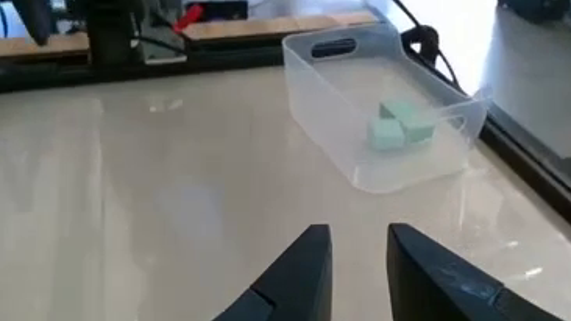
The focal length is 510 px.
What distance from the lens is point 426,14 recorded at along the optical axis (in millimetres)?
3211

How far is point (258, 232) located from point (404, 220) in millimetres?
120

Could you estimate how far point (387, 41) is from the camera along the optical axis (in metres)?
0.575

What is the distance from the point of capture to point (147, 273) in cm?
36.7

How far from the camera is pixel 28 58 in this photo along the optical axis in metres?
0.637

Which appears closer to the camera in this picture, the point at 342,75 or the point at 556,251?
the point at 556,251

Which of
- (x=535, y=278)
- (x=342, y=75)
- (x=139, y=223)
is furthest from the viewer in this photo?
(x=342, y=75)

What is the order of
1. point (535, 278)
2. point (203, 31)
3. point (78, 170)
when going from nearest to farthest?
point (535, 278)
point (78, 170)
point (203, 31)

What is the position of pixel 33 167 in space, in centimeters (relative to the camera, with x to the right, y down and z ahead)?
(-22.7, 0.7, 47.5)

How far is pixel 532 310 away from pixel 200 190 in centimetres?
39.4

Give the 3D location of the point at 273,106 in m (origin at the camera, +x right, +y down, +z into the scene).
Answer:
(-0.012, -0.060, 0.571)

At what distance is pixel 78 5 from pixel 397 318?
0.583 meters

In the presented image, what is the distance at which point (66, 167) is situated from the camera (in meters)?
0.475

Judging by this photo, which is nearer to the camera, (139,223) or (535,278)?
(535,278)

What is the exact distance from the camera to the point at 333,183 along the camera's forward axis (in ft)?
1.485

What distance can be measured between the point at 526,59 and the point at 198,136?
2.629m

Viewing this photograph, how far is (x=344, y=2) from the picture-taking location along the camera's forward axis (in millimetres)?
3250

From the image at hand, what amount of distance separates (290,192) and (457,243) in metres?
0.145

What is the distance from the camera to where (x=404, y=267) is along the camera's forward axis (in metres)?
0.088

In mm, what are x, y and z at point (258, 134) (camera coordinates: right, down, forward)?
(-27, -26, 520)

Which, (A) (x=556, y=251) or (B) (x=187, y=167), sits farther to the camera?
(B) (x=187, y=167)

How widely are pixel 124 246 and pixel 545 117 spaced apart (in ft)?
7.244

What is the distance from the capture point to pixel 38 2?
0.845 feet
